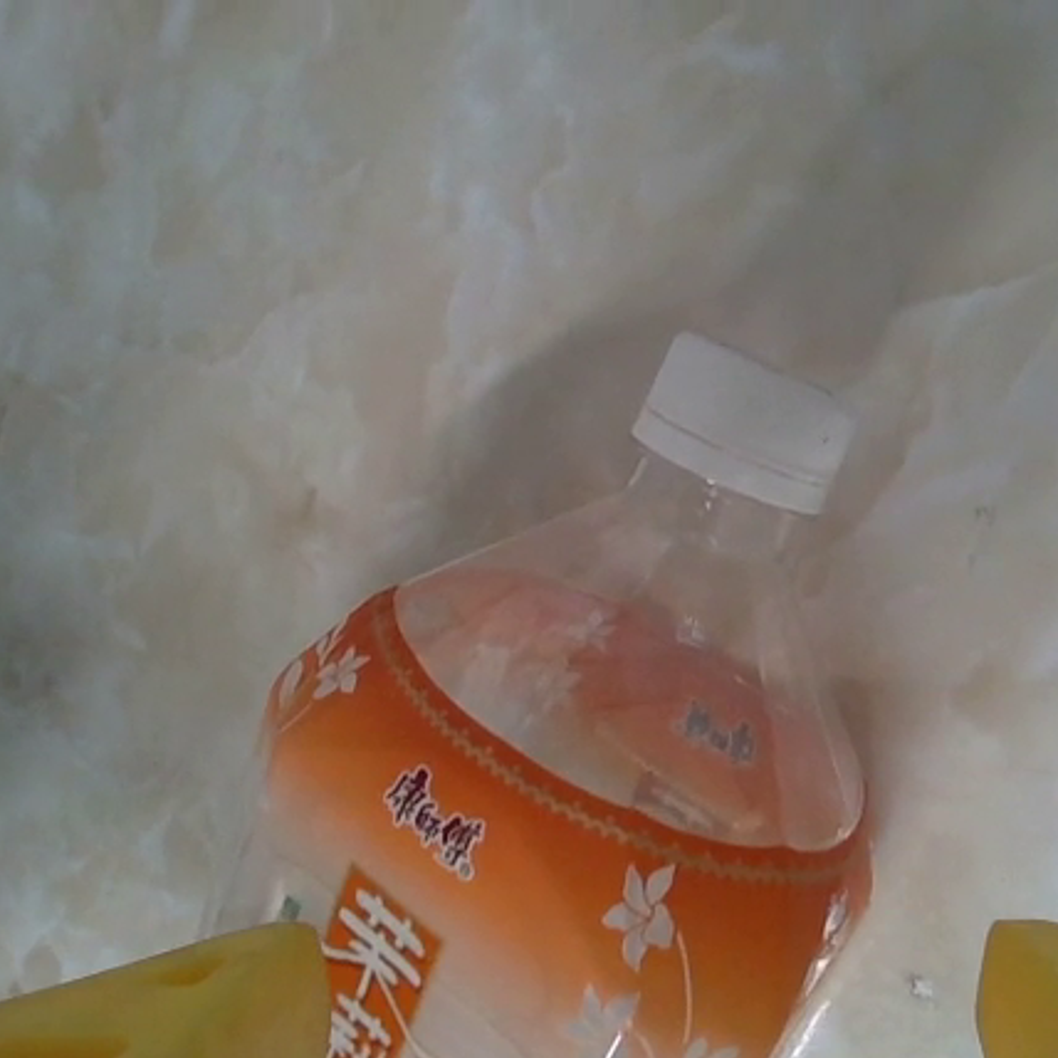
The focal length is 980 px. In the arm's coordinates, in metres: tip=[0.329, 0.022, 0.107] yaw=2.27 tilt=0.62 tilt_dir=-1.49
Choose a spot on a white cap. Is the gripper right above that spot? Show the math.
White cap: at (745, 421)
Going straight down, the gripper lands at: (824, 829)
Offset right in the image ≈ -0.034 m
Offset up in the image ≈ 0.060 m
Image right, in the arm's axes = (cos(yaw), sin(yaw)) = (cos(2.27), sin(2.27)) = (-0.644, 0.765)
Image up, in the arm's axes = (-sin(yaw), cos(yaw)) = (-0.765, -0.644)
Move = offset right × image right + offset up × image up = -0.034 × (-0.644, 0.765) + 0.060 × (-0.765, -0.644) = (-0.024, -0.065) m
New position = tip + move = (0.329, 0.022) + (-0.024, -0.065) = (0.305, -0.043) m
Length of the move = √((-0.024)² + (-0.065)²) = 0.069 m
Lined up (within 0.02 m)? 0.069 ≥ 0.02, so no
